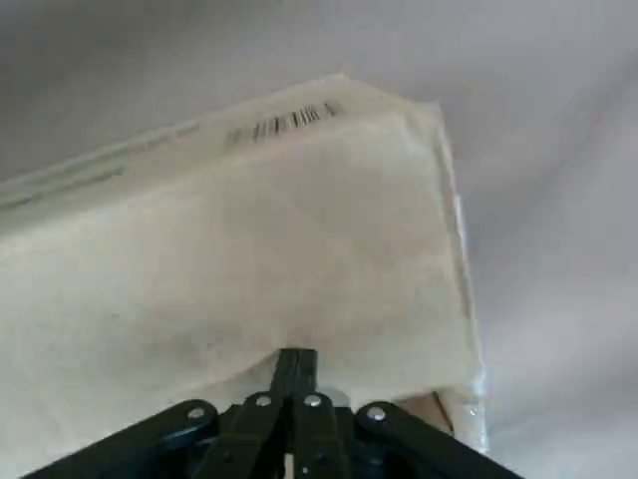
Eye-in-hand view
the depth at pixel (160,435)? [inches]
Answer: 3.7 in.
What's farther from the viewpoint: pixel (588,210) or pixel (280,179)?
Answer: Pixel (588,210).
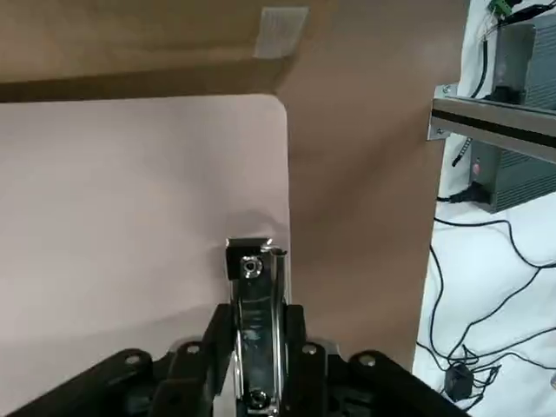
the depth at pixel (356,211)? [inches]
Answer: 20.4 in.
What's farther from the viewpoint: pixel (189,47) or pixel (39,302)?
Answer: Pixel (189,47).
